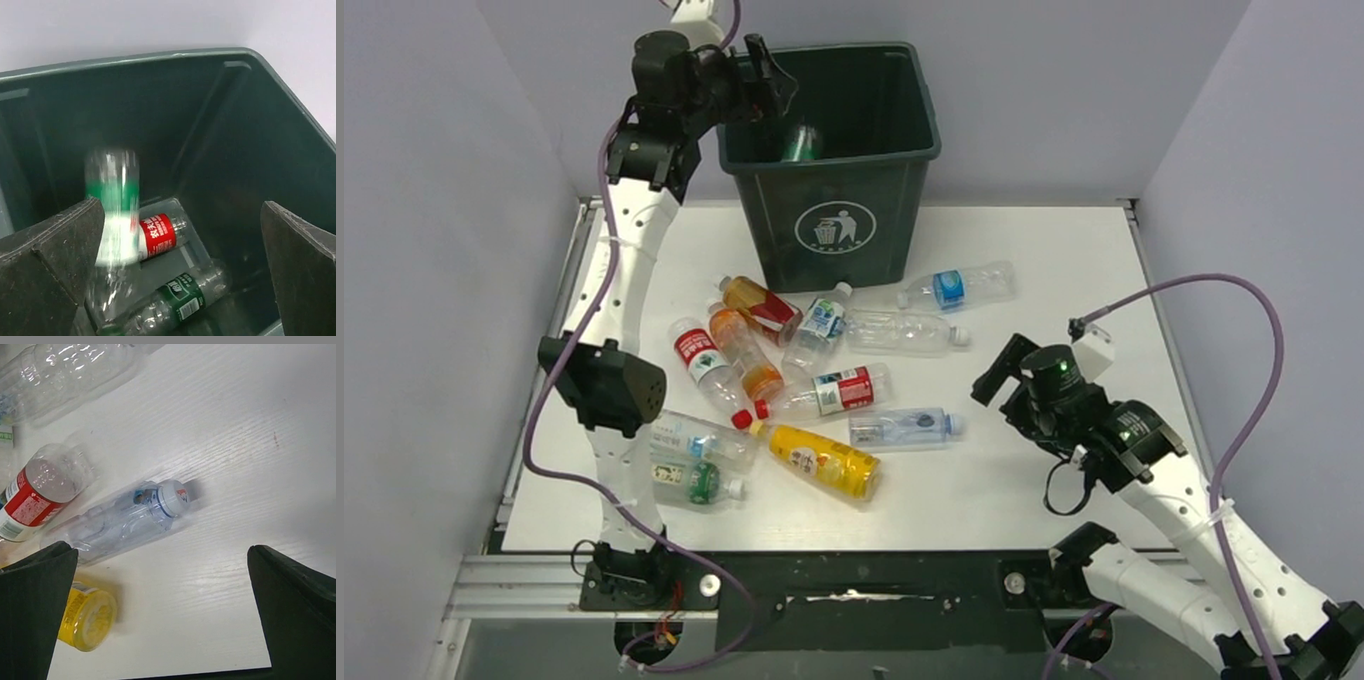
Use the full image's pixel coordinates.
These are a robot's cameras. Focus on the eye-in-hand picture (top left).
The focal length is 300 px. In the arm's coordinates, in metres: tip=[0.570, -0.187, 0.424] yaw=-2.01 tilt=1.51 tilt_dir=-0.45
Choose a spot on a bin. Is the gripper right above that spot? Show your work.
Bin: at (99, 64)
Spot straight below the gripper: (114, 321)
Offset right in the image ≈ -0.068 m
Offset up in the image ≈ 0.175 m
Image right, in the arm's axes = (cos(yaw), sin(yaw)) = (cos(-2.01), sin(-2.01)) = (-0.425, -0.905)
Image up, in the arm's axes = (-sin(yaw), cos(yaw)) = (0.905, -0.425)
Move = offset right * image right + offset up * image up = -0.068 * (-0.425, -0.905) + 0.175 * (0.905, -0.425) = (0.187, -0.013) m
Target = tip + move = (0.570, -0.187) + (0.187, -0.013) = (0.757, -0.200) m
Length of the move = sqrt(0.187^2 + (-0.013)^2) = 0.187 m
Lined up (within 0.02 m)? 0.187 >= 0.02, so no
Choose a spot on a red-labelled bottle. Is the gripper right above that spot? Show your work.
Red-labelled bottle: at (159, 234)
Spot straight below the gripper: (114, 321)
Offset right in the image ≈ 0.056 m
Offset up in the image ≈ 0.144 m
Image right, in the arm's axes = (cos(yaw), sin(yaw)) = (cos(-2.01), sin(-2.01)) = (-0.425, -0.905)
Image up, in the arm's axes = (-sin(yaw), cos(yaw)) = (0.905, -0.425)
Move = offset right * image right + offset up * image up = 0.056 * (-0.425, -0.905) + 0.144 * (0.905, -0.425) = (0.107, -0.112) m
Target = tip + move = (0.570, -0.187) + (0.107, -0.112) = (0.677, -0.299) m
Length of the move = sqrt(0.107^2 + (-0.112)^2) = 0.155 m
Lined up (within 0.02 m)? 0.155 >= 0.02, so no
